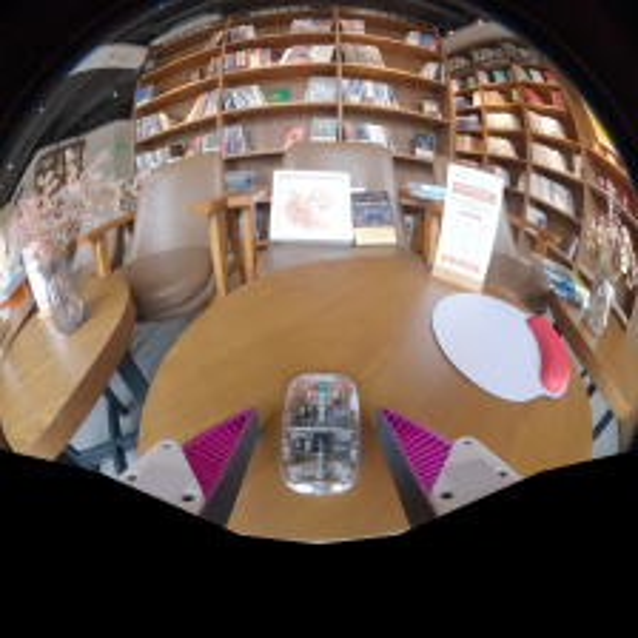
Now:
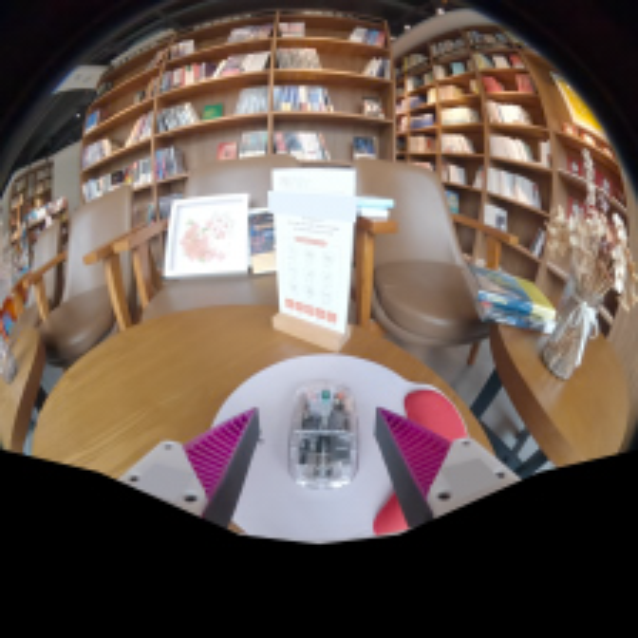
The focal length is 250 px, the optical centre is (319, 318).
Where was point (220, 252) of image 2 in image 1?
[324, 222]
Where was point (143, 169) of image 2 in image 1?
[208, 144]
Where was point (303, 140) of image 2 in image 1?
[370, 132]
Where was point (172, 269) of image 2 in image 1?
[276, 232]
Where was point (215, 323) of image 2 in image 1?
[380, 268]
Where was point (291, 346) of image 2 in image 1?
[449, 287]
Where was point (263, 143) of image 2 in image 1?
[334, 130]
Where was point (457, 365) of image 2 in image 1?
hidden
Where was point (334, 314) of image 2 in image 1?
[478, 267]
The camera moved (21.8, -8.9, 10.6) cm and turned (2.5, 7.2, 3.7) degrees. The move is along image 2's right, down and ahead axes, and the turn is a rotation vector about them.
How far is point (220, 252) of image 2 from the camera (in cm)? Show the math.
Same point in image 1: (324, 222)
Lens distortion: too large to triangulate
Depth by eye ≈ 76.5 cm
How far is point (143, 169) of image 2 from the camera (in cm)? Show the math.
Same point in image 1: (208, 144)
Lens distortion: too large to triangulate
Depth by eye ≈ 125.9 cm
